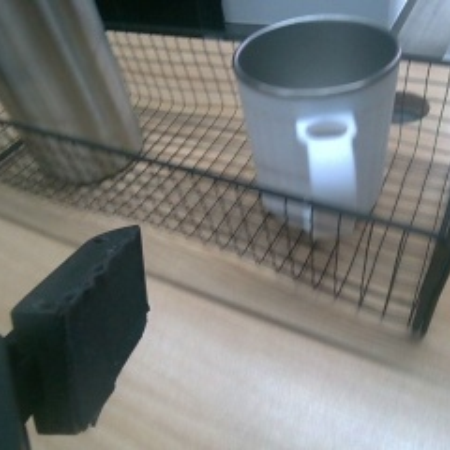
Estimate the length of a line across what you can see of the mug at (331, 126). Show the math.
Physical span ~ 7.6 cm
Opposite edges: (245, 115), (386, 133)
Apparent span = sqrt((386 - 245)**2 + (133 - 115)**2) = 142 px
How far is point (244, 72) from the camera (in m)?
0.221
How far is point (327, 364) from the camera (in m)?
0.205
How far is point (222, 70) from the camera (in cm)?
42.6
